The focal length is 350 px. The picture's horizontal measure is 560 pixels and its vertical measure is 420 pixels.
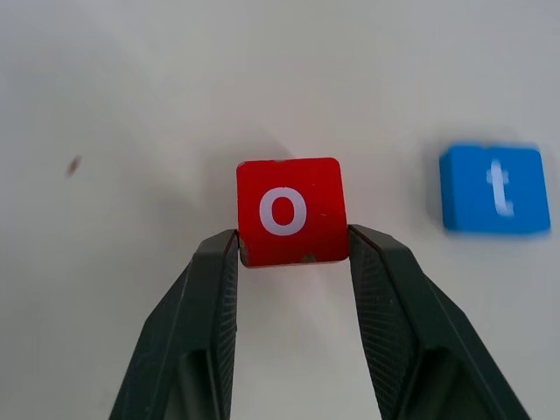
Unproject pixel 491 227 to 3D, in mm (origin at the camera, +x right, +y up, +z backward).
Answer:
(77, -6, -121)

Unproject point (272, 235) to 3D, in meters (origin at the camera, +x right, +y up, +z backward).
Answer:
(-0.001, -0.007, -0.101)

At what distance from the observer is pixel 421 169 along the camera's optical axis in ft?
0.455

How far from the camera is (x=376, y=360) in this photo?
0.252 feet

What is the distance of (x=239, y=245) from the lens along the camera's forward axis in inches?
4.00

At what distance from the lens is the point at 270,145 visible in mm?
143

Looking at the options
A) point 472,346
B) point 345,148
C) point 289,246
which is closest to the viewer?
point 472,346

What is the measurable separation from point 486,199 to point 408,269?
0.073 metres

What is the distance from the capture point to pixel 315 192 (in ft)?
0.342

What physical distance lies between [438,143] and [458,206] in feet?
0.102

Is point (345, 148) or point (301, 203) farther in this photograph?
point (345, 148)

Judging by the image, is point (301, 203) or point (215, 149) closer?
point (301, 203)

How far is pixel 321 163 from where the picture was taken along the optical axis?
10.7 centimetres

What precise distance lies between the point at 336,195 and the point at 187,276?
0.171 ft

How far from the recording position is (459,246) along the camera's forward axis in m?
0.132

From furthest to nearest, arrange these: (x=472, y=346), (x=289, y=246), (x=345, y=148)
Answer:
(x=345, y=148), (x=289, y=246), (x=472, y=346)

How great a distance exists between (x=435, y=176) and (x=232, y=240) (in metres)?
0.091

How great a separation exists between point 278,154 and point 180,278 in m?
0.080

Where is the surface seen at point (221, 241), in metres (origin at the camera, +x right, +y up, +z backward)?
(-0.013, -0.008, -0.088)

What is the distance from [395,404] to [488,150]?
100mm

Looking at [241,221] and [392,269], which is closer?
[392,269]

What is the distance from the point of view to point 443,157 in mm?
134

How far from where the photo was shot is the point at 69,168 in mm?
147
